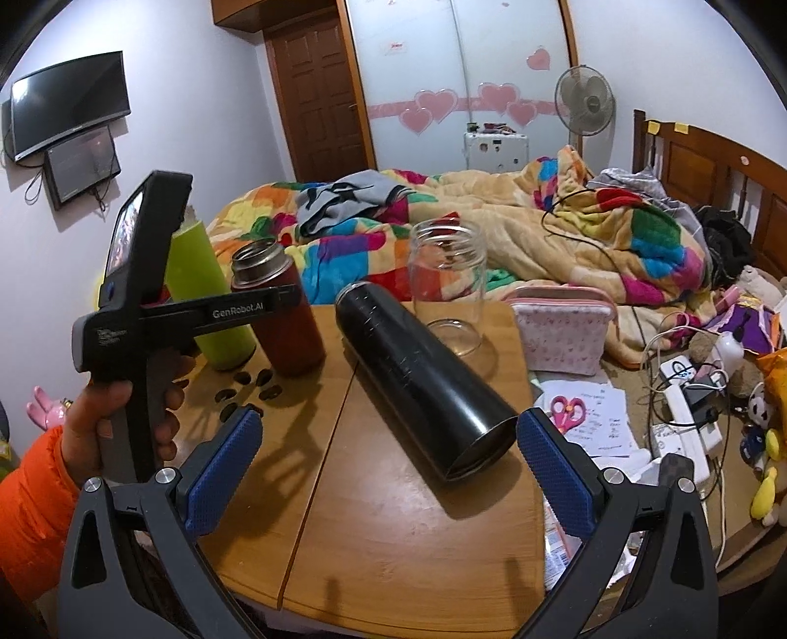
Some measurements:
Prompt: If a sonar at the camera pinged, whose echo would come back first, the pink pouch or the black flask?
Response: the black flask

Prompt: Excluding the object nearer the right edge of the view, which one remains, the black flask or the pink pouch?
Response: the black flask

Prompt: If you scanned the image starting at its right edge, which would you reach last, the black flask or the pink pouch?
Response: the black flask

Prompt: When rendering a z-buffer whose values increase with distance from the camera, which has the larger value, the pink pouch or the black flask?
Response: the pink pouch

